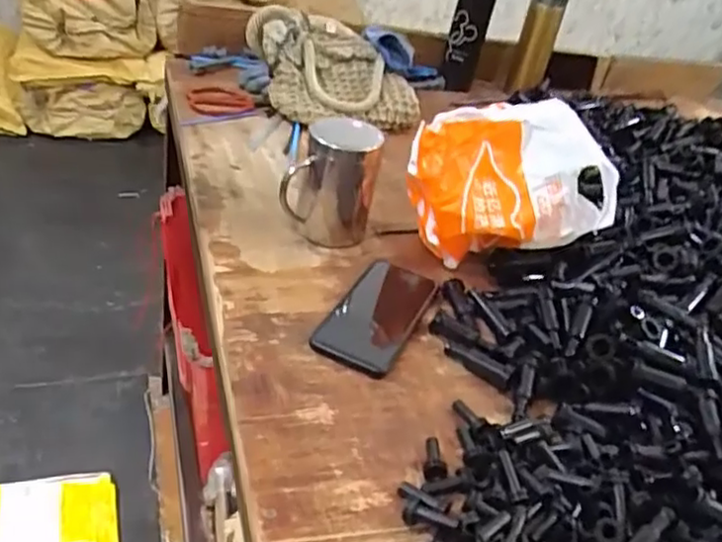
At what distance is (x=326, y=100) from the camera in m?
0.95

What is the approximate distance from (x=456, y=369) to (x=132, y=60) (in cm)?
190.8

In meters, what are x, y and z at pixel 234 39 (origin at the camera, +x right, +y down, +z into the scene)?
(-0.203, -0.373, 1.078)

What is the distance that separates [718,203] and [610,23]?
2.02 m

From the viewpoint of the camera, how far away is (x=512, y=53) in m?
1.21

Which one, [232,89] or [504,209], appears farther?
[232,89]

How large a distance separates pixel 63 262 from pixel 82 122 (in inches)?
28.40

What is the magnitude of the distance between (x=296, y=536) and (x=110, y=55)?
6.687ft

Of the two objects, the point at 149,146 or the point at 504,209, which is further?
the point at 149,146

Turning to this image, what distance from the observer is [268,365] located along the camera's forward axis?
0.56 m

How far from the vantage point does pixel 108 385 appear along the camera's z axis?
1435mm

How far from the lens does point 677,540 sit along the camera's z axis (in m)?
0.45

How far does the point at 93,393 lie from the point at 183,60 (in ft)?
2.51

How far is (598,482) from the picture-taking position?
477mm

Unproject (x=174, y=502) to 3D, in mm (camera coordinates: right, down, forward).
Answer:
(-341, 425, 1229)

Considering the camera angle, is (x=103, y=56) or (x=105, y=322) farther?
(x=103, y=56)

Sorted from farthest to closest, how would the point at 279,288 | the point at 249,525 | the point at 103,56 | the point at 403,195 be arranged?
the point at 103,56, the point at 403,195, the point at 279,288, the point at 249,525

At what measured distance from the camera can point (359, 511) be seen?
46.5 centimetres

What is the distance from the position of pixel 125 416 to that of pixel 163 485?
0.634ft

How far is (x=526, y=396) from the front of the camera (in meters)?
0.57

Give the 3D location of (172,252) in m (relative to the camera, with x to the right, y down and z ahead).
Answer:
(-0.320, -0.031, 1.138)

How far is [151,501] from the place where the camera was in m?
1.28

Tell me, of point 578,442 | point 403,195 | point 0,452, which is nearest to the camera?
point 578,442
